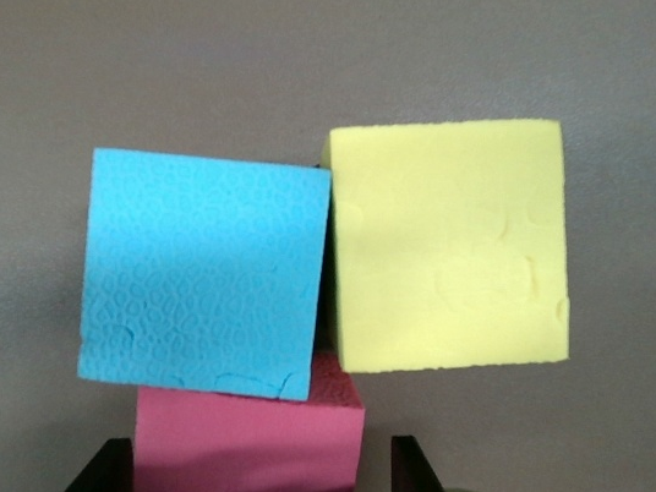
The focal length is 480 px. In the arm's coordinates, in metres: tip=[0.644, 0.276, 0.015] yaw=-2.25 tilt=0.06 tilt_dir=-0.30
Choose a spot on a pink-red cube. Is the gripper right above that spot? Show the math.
Pink-red cube: at (250, 474)
Going straight down, the gripper lands at: (263, 446)
Error right in the image ≈ 0.000 m
Error up in the image ≈ 0.011 m, ignoring height (the point only appears below the landing spot because of the viewpoint)
Image right, in the arm's axes = (cos(yaw), sin(yaw)) = (cos(-2.25), sin(-2.25)) = (-0.628, -0.778)
Image up, in the arm's axes = (-sin(yaw), cos(yaw)) = (0.778, -0.628)
Move = error right × image right + error up × image up = 0.000 × (-0.628, -0.778) + 0.011 × (0.778, -0.628) = (0.009, -0.007) m
New position = tip + move = (0.644, 0.276) + (0.009, -0.007) = (0.653, 0.269) m
Length of the move = √(0.009² + (-0.007)²) = 0.011 m
Lined up (within 0.02 m)? 0.011 < 0.02, so yes
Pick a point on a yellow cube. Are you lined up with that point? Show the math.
Yellow cube: at (449, 242)
Going straight down, the gripper lands at: (263, 446)
Error right in the image ≈ 0.051 m
Error up in the image ≈ 0.069 m
Image right, in the arm's axes = (cos(yaw), sin(yaw)) = (cos(-2.25), sin(-2.25)) = (-0.628, -0.778)
Image up, in the arm's axes = (-sin(yaw), cos(yaw)) = (0.778, -0.628)
Move = error right × image right + error up × image up = 0.051 × (-0.628, -0.778) + 0.069 × (0.778, -0.628) = (0.022, -0.083) m
New position = tip + move = (0.644, 0.276) + (0.022, -0.083) = (0.666, 0.193) m
Length of the move = √(0.022² + (-0.083)²) = 0.086 m
Lined up (within 0.02 m)? 0.086 ≥ 0.02, so no
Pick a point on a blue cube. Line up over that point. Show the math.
Blue cube: at (205, 272)
Going straight down, the gripper lands at: (263, 446)
Error right in the image ≈ -0.010 m
Error up in the image ≈ 0.063 m
Image right, in the arm's axes = (cos(yaw), sin(yaw)) = (cos(-2.25), sin(-2.25)) = (-0.628, -0.778)
Image up, in the arm's axes = (-sin(yaw), cos(yaw)) = (0.778, -0.628)
Move = error right × image right + error up × image up = -0.010 × (-0.628, -0.778) + 0.063 × (0.778, -0.628) = (0.055, -0.032) m
New position = tip + move = (0.644, 0.276) + (0.055, -0.032) = (0.699, 0.244) m
Length of the move = √(0.055² + (-0.032)²) = 0.064 m
Lined up to begin with (within 0.02 m)? 0.064 ≥ 0.02, so no
